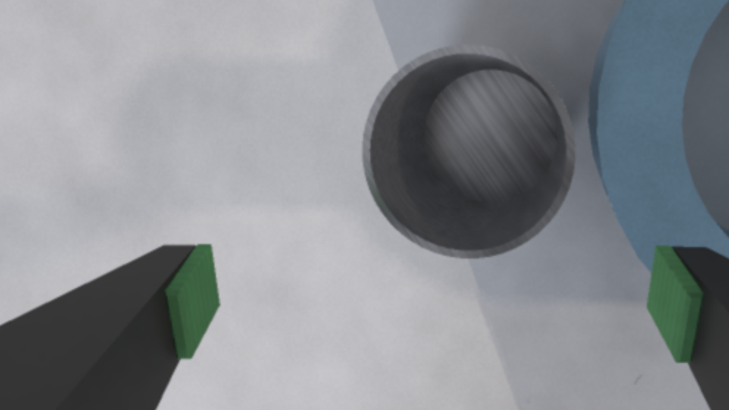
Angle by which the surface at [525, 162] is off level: 0°
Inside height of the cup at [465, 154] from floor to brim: 50 millimetres
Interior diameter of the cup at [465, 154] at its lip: 42 millimetres
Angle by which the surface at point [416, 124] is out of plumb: 5°
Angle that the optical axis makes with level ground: 71°
